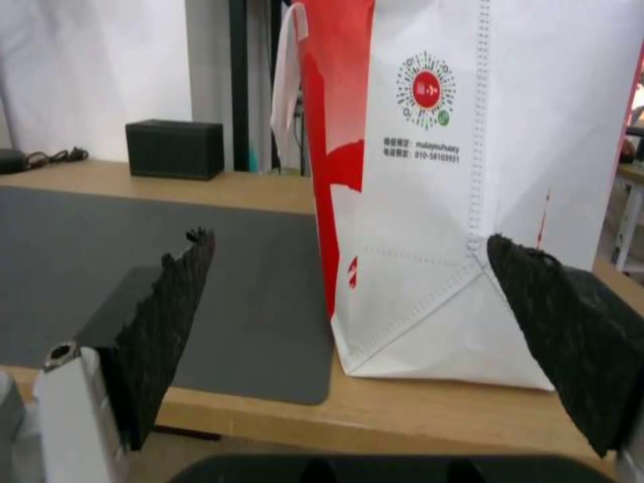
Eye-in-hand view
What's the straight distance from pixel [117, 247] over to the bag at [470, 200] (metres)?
0.503

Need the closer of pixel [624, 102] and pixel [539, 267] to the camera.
pixel [539, 267]

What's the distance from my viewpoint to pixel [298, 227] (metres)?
0.611

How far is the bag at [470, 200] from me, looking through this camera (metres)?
0.255

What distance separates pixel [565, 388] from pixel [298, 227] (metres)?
0.539

